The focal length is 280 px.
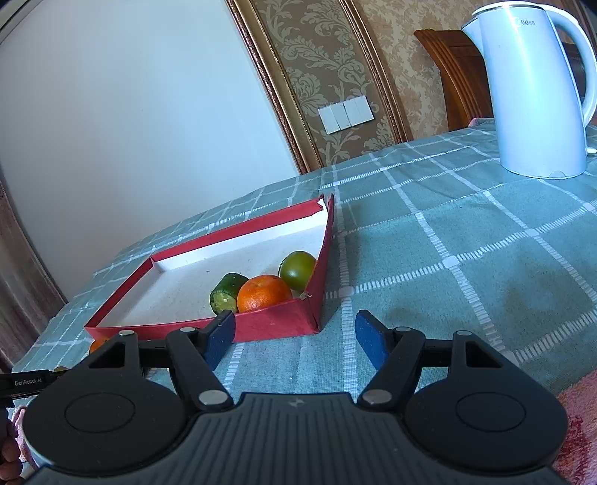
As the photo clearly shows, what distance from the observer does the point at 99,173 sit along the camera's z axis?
830mm

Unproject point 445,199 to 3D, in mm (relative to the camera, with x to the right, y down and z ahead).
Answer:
(175, -58, 290)

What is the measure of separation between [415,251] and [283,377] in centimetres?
15.4

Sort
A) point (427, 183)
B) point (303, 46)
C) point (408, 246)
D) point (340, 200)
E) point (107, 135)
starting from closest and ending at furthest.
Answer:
point (408, 246) → point (427, 183) → point (340, 200) → point (303, 46) → point (107, 135)

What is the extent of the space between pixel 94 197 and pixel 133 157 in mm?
233

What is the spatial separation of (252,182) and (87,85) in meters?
0.789

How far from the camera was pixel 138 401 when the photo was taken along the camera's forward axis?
4.8 cm

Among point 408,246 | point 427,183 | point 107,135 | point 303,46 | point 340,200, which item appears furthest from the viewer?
point 107,135

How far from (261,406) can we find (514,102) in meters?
0.385

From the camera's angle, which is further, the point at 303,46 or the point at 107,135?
the point at 107,135

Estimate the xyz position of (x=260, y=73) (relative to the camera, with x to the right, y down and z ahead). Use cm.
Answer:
(-10.8, -53.2, 72.7)

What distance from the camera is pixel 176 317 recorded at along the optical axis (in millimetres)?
285

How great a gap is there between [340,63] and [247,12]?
352mm

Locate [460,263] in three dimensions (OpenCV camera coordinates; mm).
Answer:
(129, 12, 193)

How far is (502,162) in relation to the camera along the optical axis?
0.990 feet

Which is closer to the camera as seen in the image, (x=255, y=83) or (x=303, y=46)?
(x=303, y=46)

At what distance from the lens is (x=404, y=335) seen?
0.289ft

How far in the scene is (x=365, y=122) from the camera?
2.754ft

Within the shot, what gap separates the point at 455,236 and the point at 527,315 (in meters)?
0.114

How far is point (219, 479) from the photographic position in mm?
33

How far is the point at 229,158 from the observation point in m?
0.904

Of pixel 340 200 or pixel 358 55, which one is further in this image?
pixel 358 55

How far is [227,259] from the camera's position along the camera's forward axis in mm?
365
